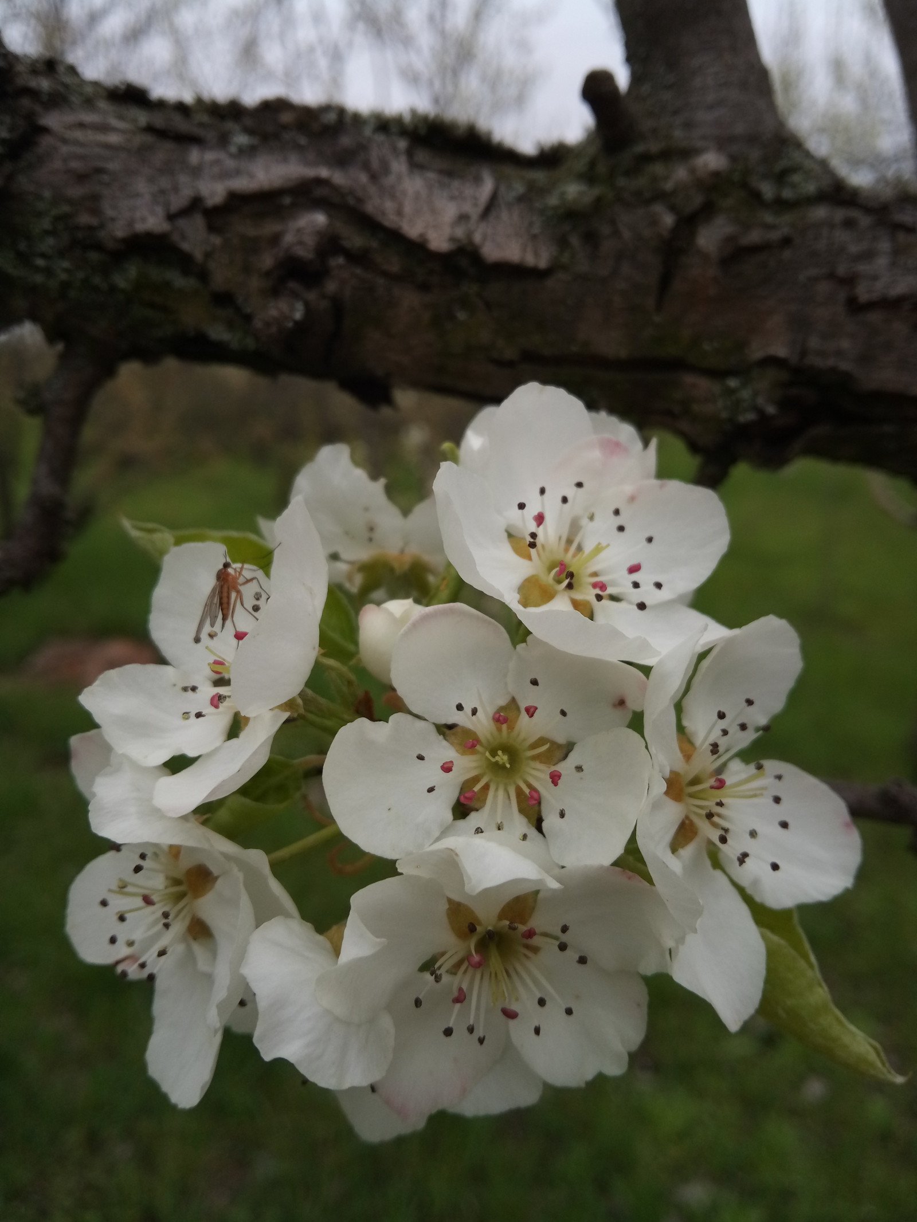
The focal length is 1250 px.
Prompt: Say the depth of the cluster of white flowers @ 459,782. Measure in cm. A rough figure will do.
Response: Roughly 12 centimetres from the viewpoint.

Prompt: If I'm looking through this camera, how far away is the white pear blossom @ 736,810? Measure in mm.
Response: Somewhere near 132 millimetres.

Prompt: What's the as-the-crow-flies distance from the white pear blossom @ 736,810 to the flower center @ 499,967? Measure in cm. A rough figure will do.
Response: Straight line: 3 centimetres.

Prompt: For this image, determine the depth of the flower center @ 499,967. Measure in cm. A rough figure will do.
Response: 12 centimetres or so.

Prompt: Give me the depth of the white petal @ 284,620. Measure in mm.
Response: Around 114 millimetres.

